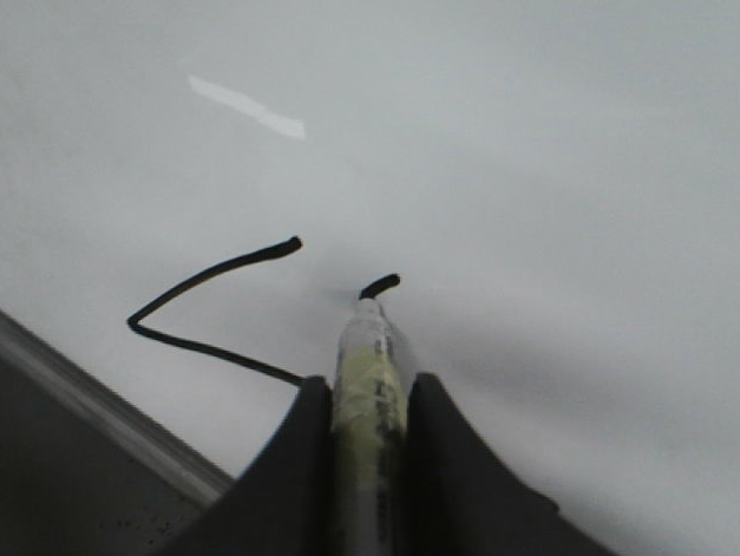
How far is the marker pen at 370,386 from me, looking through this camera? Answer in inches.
3.8
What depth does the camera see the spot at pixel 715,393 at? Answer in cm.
15.2
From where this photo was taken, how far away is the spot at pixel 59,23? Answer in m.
0.206
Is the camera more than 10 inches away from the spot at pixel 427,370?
no
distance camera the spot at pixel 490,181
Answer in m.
0.161
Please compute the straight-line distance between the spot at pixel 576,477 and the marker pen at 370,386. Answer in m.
0.106
